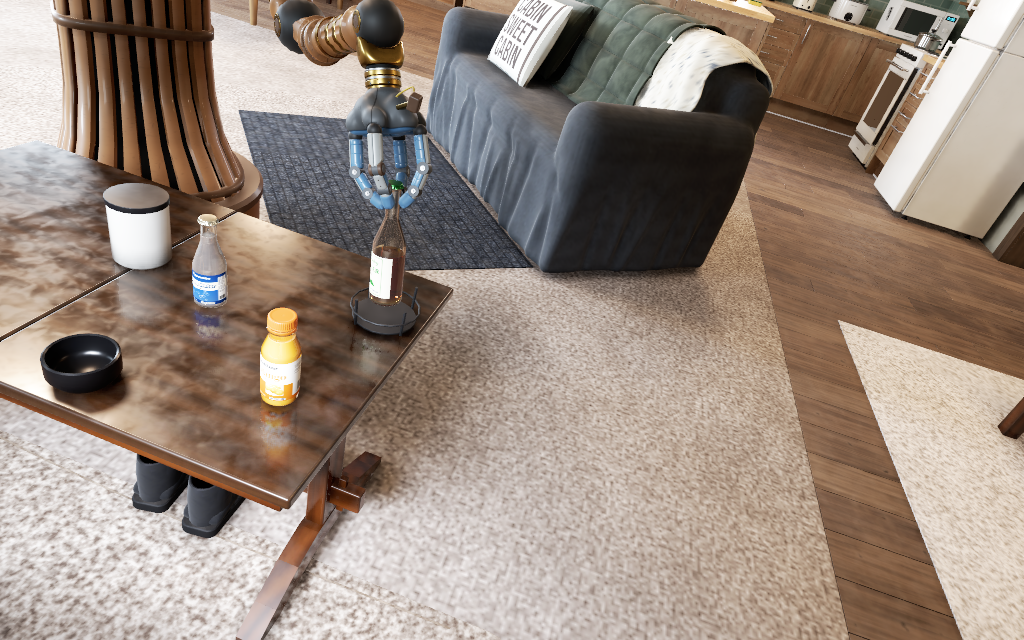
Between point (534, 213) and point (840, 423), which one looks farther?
point (534, 213)

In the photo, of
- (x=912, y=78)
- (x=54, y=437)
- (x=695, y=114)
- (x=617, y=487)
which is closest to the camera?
(x=54, y=437)

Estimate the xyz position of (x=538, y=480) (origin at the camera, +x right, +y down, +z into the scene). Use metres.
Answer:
(0.066, 0.400, 1.580)

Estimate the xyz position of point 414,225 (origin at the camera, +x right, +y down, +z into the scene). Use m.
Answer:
(-0.391, -0.378, 2.537)

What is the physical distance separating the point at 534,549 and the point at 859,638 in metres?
0.754

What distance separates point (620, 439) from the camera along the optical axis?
1777 mm

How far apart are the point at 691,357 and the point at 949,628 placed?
3.344 ft

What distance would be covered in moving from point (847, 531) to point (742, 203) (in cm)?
245.3

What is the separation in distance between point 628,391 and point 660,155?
877mm

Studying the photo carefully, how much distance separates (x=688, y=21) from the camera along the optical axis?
251.5 cm

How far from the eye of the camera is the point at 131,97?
1703 mm

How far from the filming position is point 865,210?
422.5 centimetres

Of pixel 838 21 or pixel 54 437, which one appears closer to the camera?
pixel 54 437

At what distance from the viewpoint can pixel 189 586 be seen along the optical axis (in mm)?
1164

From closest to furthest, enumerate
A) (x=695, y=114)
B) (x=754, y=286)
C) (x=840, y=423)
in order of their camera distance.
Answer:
(x=840, y=423), (x=695, y=114), (x=754, y=286)

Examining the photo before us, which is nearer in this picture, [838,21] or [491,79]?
[491,79]

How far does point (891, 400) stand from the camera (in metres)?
2.283

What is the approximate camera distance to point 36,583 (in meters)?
1.107

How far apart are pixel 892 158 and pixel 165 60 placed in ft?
15.111

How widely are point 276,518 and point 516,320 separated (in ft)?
3.461

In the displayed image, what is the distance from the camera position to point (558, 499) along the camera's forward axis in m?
1.545

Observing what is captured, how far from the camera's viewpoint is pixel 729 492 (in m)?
1.704

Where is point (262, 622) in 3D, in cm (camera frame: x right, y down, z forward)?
(-43.9, 53.2, 111.5)
